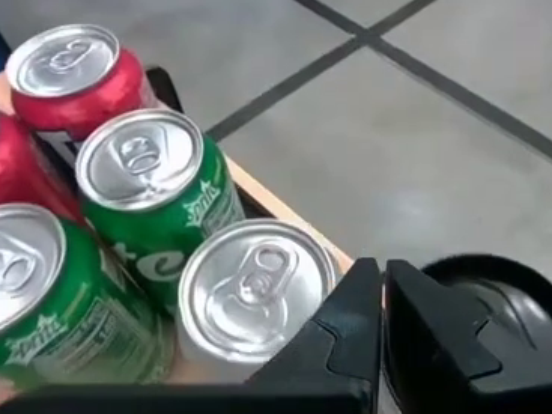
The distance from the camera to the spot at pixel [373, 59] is 73.3 in.
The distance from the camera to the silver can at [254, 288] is 6.8 in.
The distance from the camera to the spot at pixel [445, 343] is 2.6 in.
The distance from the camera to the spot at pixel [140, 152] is 8.3 in.
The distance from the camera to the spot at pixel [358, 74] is 71.8 in.
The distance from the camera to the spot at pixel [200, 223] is 8.3 in.
